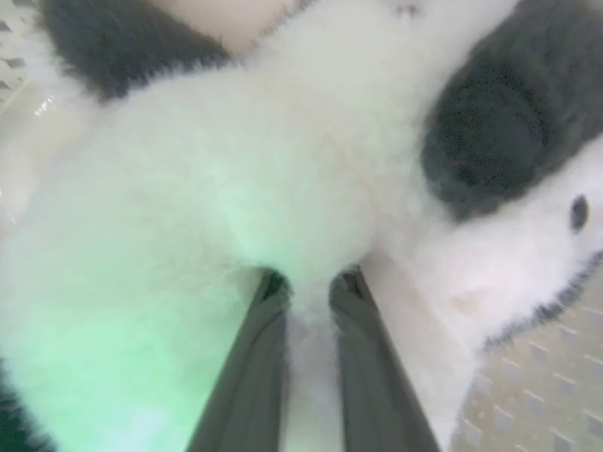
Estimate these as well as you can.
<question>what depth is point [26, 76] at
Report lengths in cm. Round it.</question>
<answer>16 cm</answer>
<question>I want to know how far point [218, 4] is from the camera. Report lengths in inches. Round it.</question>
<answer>6 in</answer>
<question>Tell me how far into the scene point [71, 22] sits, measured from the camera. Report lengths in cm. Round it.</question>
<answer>14 cm</answer>
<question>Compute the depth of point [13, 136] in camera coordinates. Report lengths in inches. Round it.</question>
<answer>7 in</answer>
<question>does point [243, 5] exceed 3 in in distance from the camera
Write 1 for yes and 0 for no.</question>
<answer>1</answer>
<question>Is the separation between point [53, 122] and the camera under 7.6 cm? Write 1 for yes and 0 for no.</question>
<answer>0</answer>
